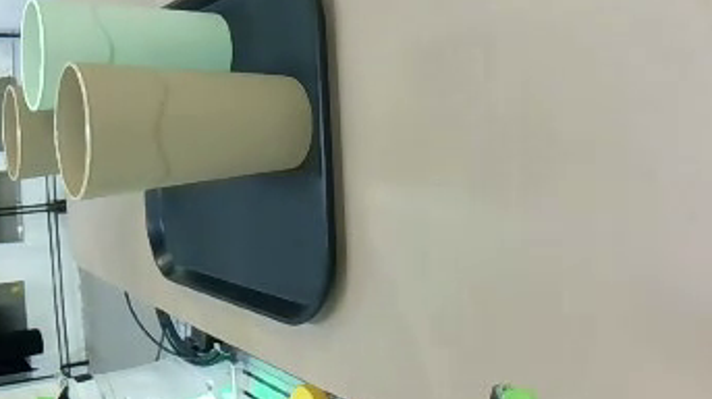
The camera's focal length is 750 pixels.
Measured along its longest side, the tan-brown cup @ 135,127 is about 172 mm.
Edge to edge, the tan-brown cup @ 135,127 spans 69 mm.
Of the black tray and the tan-brown cup @ 135,127, the shallower in depth is the tan-brown cup.
As the crow flies, the tan-brown cup @ 135,127 to the black tray @ 248,242 is 190 mm.
